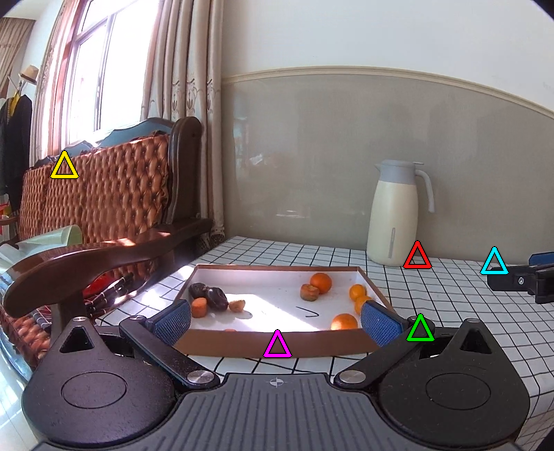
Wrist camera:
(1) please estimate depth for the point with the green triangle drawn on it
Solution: Roughly 3.3 inches.
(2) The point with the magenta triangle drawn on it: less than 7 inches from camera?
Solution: No
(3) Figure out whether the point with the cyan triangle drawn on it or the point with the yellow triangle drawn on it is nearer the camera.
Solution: the point with the cyan triangle drawn on it
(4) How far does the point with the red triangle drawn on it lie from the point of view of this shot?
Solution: The point with the red triangle drawn on it sits about 28.4 inches away.
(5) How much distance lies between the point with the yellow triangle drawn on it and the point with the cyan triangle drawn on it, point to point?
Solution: I get 72.3 inches.
